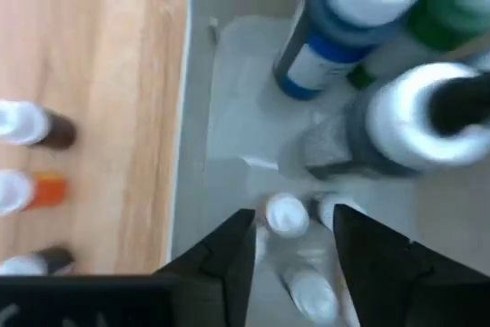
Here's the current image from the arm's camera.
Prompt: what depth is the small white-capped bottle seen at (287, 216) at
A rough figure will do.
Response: 13cm.

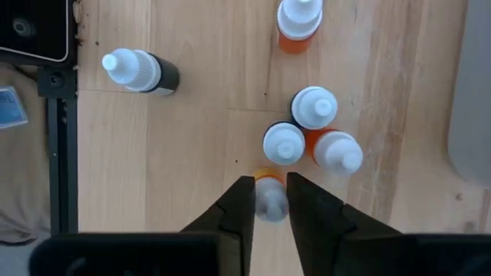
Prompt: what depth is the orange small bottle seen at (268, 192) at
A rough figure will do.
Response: 10cm.

